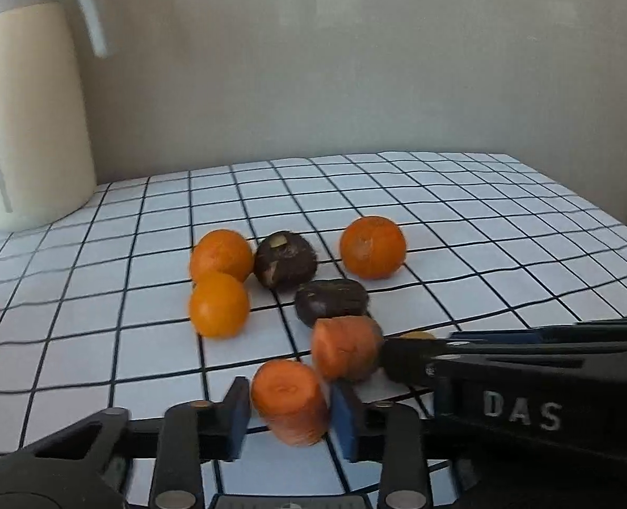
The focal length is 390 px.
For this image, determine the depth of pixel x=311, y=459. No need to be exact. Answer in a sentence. Seen from the camera, pixel x=311, y=459 lies at a depth of 14 cm.
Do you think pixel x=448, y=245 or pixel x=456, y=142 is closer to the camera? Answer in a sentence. Looking at pixel x=448, y=245 and pixel x=456, y=142, the camera sits closer to pixel x=448, y=245.
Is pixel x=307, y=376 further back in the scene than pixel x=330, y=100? nope
